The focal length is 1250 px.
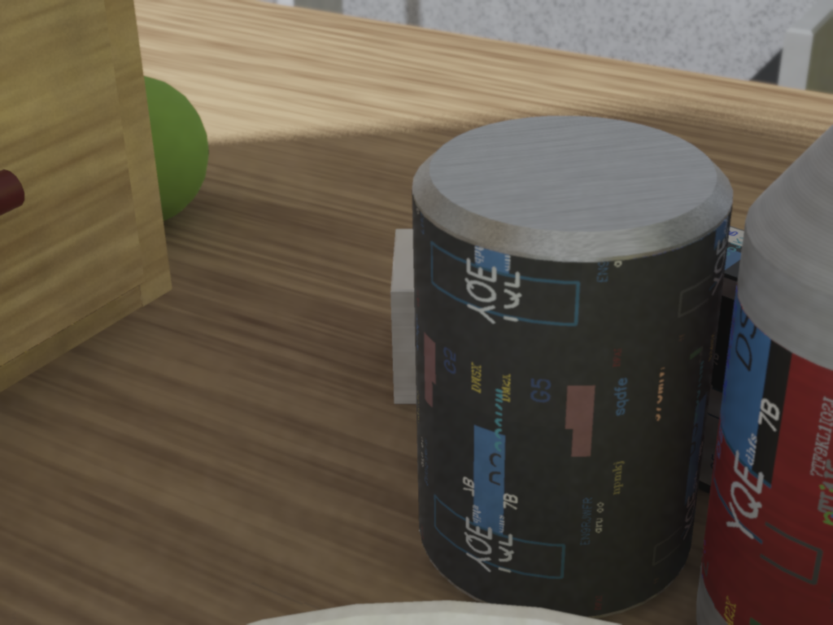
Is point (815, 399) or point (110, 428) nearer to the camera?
point (815, 399)

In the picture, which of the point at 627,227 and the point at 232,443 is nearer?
the point at 627,227

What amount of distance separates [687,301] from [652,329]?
1.0 cm

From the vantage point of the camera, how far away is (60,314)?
408 mm

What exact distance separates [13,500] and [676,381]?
7.74 inches

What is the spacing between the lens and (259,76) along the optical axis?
67.1 cm

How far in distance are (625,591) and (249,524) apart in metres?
0.108

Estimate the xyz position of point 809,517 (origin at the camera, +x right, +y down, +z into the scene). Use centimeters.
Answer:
(8.2, 4.3, 26.1)

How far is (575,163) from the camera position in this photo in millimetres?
291

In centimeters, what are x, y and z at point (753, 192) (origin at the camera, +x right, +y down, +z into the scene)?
(14.4, -5.1, 53.4)

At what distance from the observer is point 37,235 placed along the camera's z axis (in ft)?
1.281

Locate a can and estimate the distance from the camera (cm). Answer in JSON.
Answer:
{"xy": [564, 357], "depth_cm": 27.2}

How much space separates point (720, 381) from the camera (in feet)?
1.112

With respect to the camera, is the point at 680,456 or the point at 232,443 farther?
the point at 232,443

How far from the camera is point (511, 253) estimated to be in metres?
0.263

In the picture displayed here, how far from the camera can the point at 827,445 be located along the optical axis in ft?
0.823

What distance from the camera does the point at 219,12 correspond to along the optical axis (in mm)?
774

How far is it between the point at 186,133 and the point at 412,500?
0.202 m
